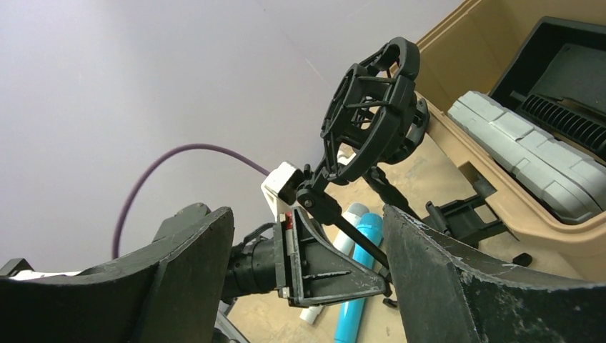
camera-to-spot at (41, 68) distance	62.1 cm.
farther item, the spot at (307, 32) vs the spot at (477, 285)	The spot at (307, 32).
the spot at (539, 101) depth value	38.3 cm.
